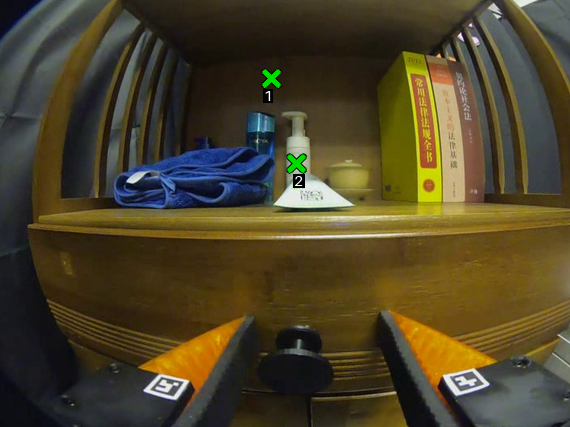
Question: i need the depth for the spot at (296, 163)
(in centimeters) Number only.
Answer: 50.2

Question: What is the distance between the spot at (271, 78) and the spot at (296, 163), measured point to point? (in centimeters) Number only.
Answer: 25.0

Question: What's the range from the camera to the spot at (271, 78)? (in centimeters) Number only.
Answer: 52.8

